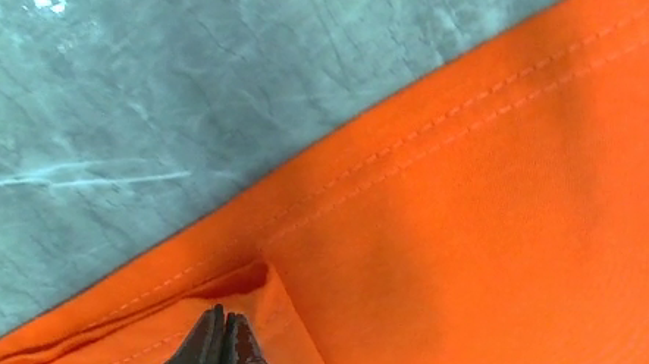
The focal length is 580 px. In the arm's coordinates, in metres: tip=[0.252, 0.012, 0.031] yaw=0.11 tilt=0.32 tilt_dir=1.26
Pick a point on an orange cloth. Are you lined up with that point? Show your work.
Orange cloth: at (489, 260)
Going straight down, the gripper lands at: (221, 278)
Error right in the picture ≈ 0.082 m
Error up in the picture ≈ 0.001 m
Picture right, in the arm's axes = (cos(yaw), sin(yaw)) = (cos(0.11), sin(0.11)) = (0.994, 0.110)
Picture up, in the arm's axes = (-sin(yaw), cos(yaw)) = (-0.110, 0.994)
Move = error right × picture right + error up × picture up = 0.082 × (0.994, 0.110) + 0.001 × (-0.110, 0.994) = (0.081, 0.010) m
Target = tip + move = (0.252, 0.012) + (0.081, 0.010) = (0.333, 0.022) m
Length of the move = √(0.081² + 0.010²) = 0.082 m
Lined up (within 0.02 m)? 0.082 ≥ 0.02, so no
